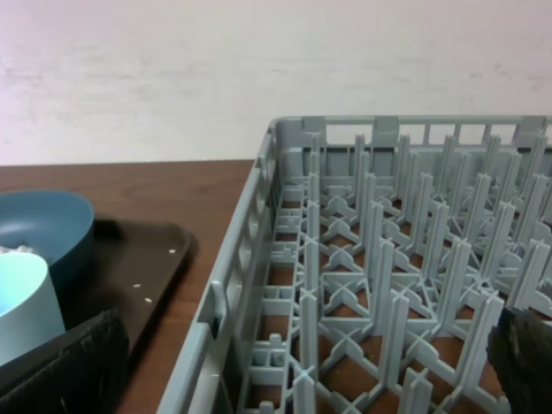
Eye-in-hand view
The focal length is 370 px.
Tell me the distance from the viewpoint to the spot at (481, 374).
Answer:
The range from the camera to the spot at (481, 374) is 0.251 m.
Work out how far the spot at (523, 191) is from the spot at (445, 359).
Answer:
distance from the spot at (523, 191) to the spot at (445, 359) is roughly 0.305 m
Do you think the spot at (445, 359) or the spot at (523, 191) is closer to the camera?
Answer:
Weighing the spot at (445, 359) against the spot at (523, 191) for camera distance, the nearer is the spot at (445, 359).
